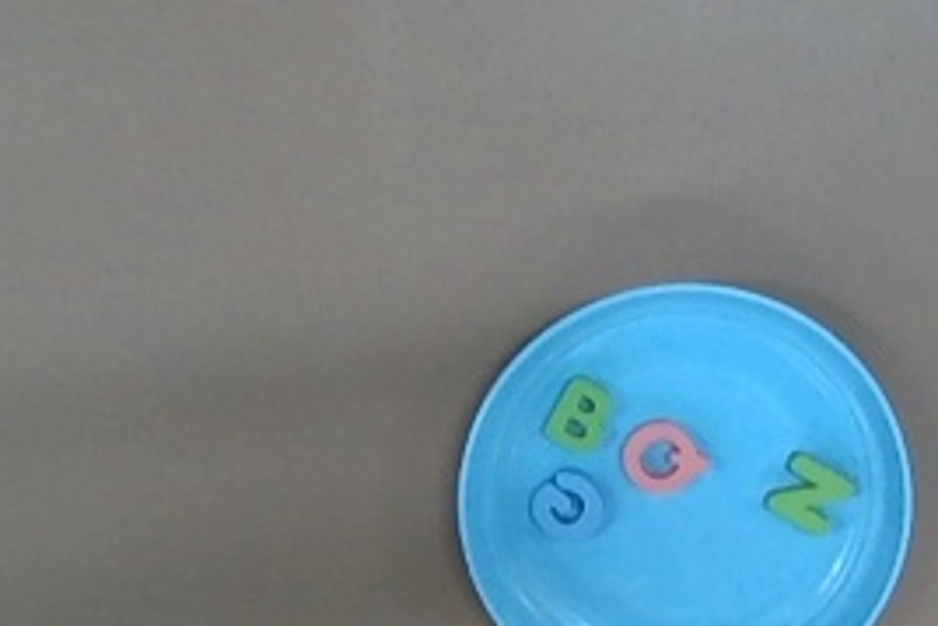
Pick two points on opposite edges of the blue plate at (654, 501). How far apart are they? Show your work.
Physical size ≈ 19.8 cm
Endpoints: (456, 501), (911, 501)
Size in pixels = 911 − 456 = 455 px
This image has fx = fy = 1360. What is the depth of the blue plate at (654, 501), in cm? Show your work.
Distance from the camera = focal length × physical size ÷ size in pixels = 1360 × 19.8 ÷ 455 = 59.2 cm
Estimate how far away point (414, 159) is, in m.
0.59
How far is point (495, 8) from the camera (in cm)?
57.4
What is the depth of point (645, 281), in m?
0.59
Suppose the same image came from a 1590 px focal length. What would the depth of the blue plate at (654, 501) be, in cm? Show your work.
Distance from the camera = focal length × physical size ÷ size in pixels = 1590 × 19.8 ÷ 455 = 69.2 cm
